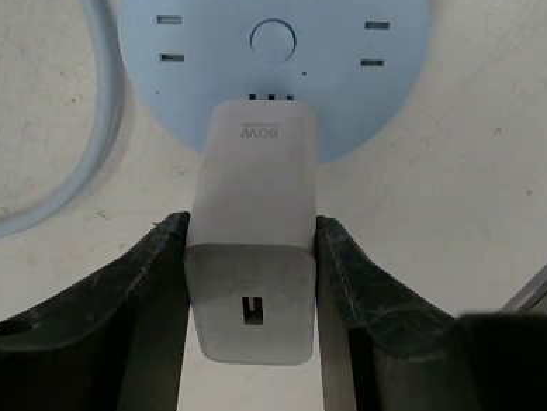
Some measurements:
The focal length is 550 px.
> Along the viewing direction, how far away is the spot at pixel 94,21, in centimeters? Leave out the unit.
19.6
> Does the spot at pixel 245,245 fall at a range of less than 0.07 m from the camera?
no
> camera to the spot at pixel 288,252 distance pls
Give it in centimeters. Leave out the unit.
12.8
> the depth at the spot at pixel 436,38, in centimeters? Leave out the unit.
20.3
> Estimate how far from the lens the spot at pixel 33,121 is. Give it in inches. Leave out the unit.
8.9
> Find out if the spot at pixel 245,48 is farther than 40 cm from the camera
no
